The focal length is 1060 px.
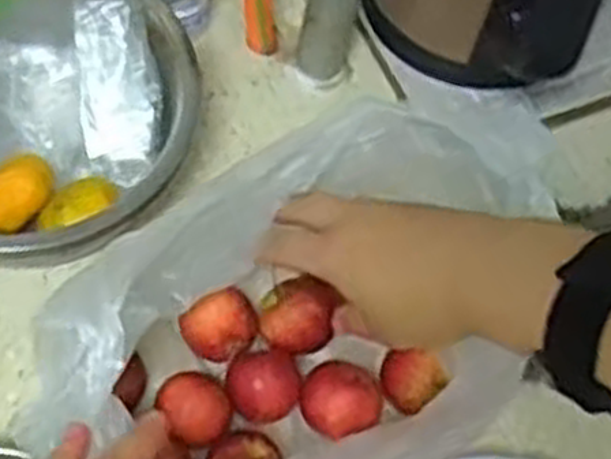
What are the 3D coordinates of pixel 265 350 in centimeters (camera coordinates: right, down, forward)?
(-2.3, 6.6, 58.7)

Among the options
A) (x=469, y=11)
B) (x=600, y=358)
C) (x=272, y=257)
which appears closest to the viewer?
(x=600, y=358)

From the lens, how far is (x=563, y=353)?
1.377 ft

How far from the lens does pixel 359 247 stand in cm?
49.5

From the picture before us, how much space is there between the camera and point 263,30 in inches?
27.99

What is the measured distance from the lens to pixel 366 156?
608 millimetres

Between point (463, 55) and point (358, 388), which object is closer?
point (358, 388)

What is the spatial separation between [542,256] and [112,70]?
30.5 cm

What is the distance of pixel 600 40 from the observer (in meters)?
0.746

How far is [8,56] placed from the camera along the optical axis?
26.16 inches

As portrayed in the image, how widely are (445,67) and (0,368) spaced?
34.0 centimetres

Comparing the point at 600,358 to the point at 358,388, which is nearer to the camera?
the point at 600,358

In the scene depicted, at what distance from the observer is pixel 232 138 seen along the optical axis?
0.683m

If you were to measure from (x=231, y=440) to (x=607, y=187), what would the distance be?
30.0 centimetres

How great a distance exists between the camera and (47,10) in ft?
2.230

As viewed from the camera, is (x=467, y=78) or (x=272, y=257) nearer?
(x=272, y=257)

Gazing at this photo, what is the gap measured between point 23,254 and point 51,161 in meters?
0.086

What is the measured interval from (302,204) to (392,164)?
68 mm

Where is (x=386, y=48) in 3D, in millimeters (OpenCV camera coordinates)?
(52, -119, 712)

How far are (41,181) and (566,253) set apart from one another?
30.9cm

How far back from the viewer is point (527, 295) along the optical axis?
0.420m

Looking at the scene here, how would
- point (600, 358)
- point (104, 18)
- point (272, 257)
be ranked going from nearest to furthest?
point (600, 358) → point (272, 257) → point (104, 18)

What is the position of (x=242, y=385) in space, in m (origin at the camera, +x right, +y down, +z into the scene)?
(-0.034, 0.084, 0.571)
